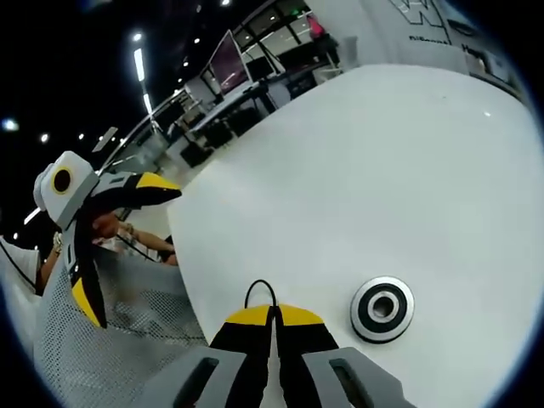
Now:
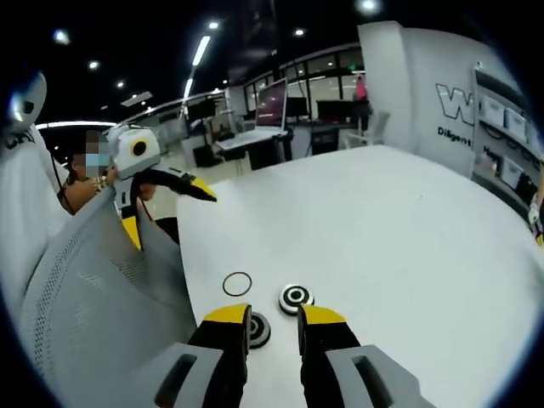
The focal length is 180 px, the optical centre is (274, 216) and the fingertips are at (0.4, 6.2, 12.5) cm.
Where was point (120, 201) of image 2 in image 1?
[67, 261]
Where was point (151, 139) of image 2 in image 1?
[73, 163]
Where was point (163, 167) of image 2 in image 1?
[103, 185]
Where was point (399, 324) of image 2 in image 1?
out of view
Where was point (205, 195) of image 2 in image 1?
[165, 192]
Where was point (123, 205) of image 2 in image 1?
[70, 264]
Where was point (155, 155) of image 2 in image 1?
[87, 178]
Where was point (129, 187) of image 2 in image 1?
[73, 235]
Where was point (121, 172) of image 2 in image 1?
[58, 221]
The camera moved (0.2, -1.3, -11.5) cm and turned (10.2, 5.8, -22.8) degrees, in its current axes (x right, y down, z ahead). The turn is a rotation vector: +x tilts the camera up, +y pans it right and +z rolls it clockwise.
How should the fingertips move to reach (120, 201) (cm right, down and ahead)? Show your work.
Match in image 1: (67, 261)
Lens distortion: too large to triangulate
Estimated depth ≈ 17.7 cm
Right of the camera ≈ -20.9 cm
Down from the camera ≈ -1.9 cm
From the fingertips = (right, down, depth) − fingertips = (-20.9, -1.9, 17.7) − (0.4, 6.2, 12.5) = (-21.3, -8.1, 5.2) cm
Is that point where the fingertips would close? no
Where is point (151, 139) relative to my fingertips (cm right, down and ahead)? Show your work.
Match in image 1: (73, 163)
Lens distortion: too large to triangulate
Estimated depth ≈ 20.4 cm
Right of the camera ≈ -18.2 cm
Down from the camera ≈ -11.3 cm
From the fingertips = (right, down, depth) − fingertips = (-18.2, -11.3, 20.4) − (0.4, 6.2, 12.5) = (-18.6, -17.5, 7.9) cm
Is that point where the fingertips would close? no
